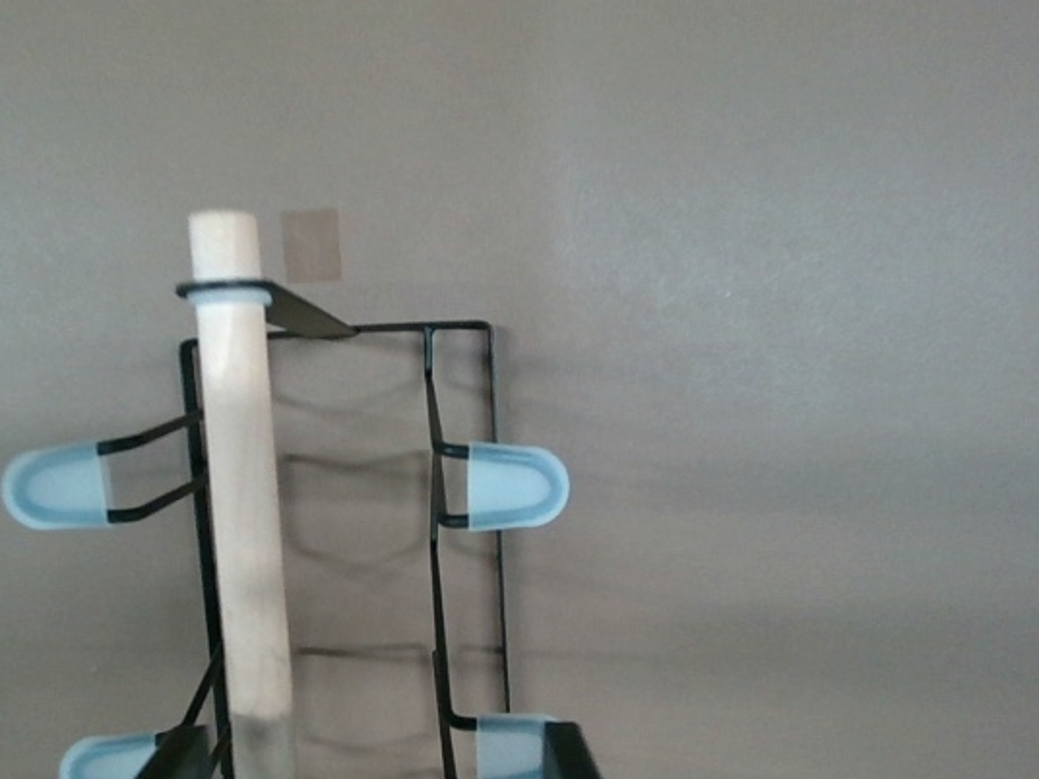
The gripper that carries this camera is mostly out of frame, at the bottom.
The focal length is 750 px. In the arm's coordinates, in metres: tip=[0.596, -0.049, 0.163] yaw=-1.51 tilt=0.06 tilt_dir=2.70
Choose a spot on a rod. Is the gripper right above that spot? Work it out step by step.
Rod: at (245, 559)
Spot straight below the gripper: (412, 557)
Error right in the picture ~ -0.024 m
Error up in the picture ~ 0.048 m
Picture right, in the arm's axes = (cos(yaw), sin(yaw)) = (cos(-1.51), sin(-1.51)) = (0.061, -0.998)
Picture up, in the arm's axes = (-sin(yaw), cos(yaw)) = (0.998, 0.061)
Move = error right * picture right + error up * picture up = -0.024 * (0.061, -0.998) + 0.048 * (0.998, 0.061) = (0.046, 0.027) m
Target = tip + move = (0.596, -0.049) + (0.046, 0.027) = (0.642, -0.022) m
Length of the move = sqrt(0.046**2 + 0.027**2) = 0.053 m
Lined up (within 0.02 m)? 0.053 >= 0.02, so no
